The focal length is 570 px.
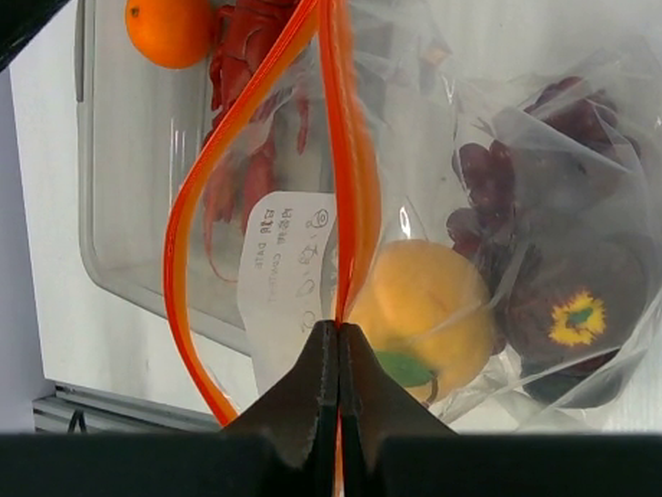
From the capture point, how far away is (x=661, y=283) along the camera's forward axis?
0.304 metres

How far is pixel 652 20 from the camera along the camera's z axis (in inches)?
11.81

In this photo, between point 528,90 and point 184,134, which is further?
point 184,134

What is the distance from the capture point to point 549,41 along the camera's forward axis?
33.6 cm

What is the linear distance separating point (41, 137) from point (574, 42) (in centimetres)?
70.1

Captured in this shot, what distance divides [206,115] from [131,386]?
347 mm

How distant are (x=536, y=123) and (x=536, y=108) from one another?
1.3 cm

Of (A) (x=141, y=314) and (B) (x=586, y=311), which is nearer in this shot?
(B) (x=586, y=311)

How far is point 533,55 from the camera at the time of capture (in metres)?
0.343

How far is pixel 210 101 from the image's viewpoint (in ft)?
1.732

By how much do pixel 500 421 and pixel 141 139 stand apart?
0.414 meters

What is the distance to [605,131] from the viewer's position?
309 millimetres

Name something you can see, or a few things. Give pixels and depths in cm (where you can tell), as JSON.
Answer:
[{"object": "yellow fruit", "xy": [419, 311]}, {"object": "dark plum", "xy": [577, 304], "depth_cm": 22.3}]

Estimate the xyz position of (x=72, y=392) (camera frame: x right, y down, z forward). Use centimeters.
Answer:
(-36.6, 20.4, 80.0)

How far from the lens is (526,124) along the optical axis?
32.8cm

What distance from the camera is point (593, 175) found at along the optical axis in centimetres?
30.1

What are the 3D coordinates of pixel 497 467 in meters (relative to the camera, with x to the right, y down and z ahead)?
(0.010, 0.013, 0.033)

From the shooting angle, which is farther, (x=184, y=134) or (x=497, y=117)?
(x=184, y=134)
